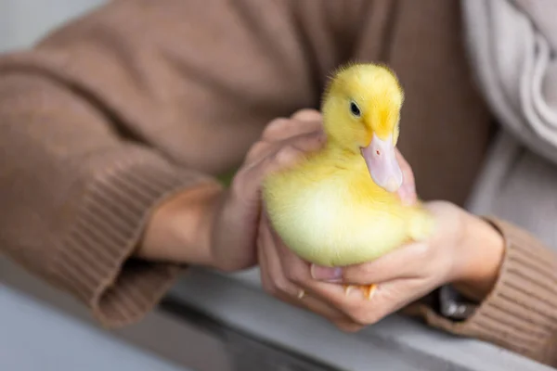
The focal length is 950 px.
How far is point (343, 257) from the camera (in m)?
0.614
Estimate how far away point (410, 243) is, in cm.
65.8
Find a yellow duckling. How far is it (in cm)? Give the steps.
Pixel: (348, 177)
Edges: (330, 264), (374, 64)
Size in pixels = sqrt((374 - 330)^2 + (264 - 64)^2) = 205 px
Physical size ≈ 13.0 cm
Depth = focal length * physical size / size in pixels = 950 * 13.0 / 205 = 60.2 cm
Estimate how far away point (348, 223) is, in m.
0.599
